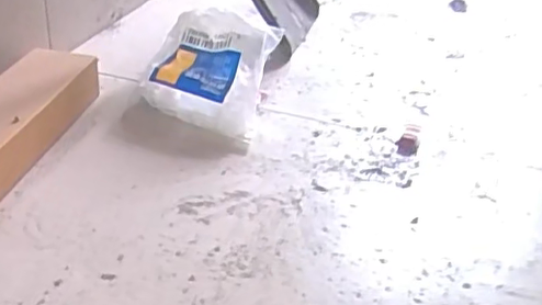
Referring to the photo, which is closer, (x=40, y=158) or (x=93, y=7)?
(x=40, y=158)

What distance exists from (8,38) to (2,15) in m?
0.036

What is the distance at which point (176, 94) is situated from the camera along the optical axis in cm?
93.0

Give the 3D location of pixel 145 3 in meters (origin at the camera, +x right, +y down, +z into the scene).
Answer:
(-0.261, -0.309, 1.353)

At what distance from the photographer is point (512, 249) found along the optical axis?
77.5cm

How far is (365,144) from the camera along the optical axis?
945 mm

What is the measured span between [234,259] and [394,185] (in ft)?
0.856

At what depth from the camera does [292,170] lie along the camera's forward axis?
0.872 metres

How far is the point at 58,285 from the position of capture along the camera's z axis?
2.108ft

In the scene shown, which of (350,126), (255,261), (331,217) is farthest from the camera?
(350,126)

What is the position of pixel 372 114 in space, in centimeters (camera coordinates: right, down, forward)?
(14.7, -5.6, 102.3)

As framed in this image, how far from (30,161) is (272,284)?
355mm

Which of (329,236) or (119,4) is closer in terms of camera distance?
(329,236)

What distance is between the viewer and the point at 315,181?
851mm

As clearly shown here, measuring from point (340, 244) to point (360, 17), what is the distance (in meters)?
0.748

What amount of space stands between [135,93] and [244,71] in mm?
169

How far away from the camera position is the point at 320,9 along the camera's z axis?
54.65 inches

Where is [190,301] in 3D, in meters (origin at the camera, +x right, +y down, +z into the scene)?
(-0.080, 0.149, 0.647)

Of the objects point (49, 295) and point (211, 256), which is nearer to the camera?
point (49, 295)

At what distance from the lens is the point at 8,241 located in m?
0.695

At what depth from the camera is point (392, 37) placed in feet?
4.241

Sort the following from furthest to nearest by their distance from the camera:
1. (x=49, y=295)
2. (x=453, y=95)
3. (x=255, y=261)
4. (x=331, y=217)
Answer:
(x=453, y=95) → (x=331, y=217) → (x=255, y=261) → (x=49, y=295)

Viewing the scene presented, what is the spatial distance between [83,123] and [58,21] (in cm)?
30.5
